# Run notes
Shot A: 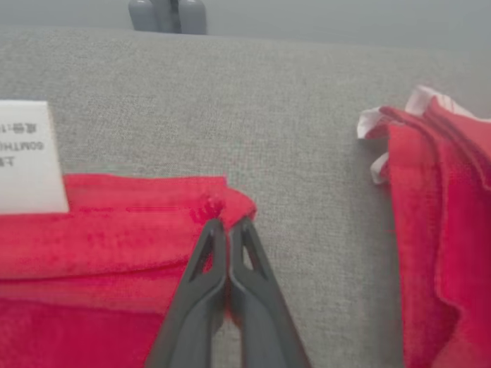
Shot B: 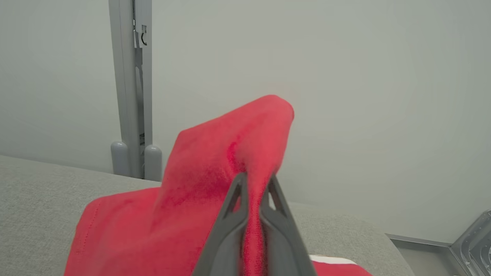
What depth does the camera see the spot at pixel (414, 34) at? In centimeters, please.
41.9 centimeters.
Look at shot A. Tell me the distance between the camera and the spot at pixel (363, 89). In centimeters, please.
21.3 centimeters.
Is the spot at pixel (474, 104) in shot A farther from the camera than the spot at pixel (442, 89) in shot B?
No.
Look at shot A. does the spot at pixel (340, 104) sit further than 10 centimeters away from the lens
Yes.
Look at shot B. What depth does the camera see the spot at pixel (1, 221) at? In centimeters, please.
25.0 centimeters.
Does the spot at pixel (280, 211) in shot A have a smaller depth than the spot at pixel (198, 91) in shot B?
Yes.
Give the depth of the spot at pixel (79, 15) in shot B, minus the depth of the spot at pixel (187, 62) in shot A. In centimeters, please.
16.7 centimeters.
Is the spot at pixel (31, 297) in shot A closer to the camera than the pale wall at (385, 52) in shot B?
Yes.
